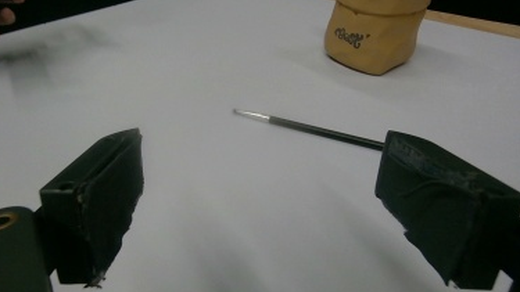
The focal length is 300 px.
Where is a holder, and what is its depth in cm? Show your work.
Pixel: (377, 21)
Opposite edges: (335, 6), (417, 31)
Size in pixels = √((417 - 335)² + (31 - 6)²) = 86 px
True size ≈ 7.6 cm
Depth = focal length · true size / size in pixels = 300 · 7.6 / 86 = 26.5 cm
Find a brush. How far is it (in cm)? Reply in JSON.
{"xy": [309, 128], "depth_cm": 23.6}
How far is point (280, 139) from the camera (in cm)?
23.1
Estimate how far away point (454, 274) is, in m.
0.068
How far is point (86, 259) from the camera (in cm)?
6.6
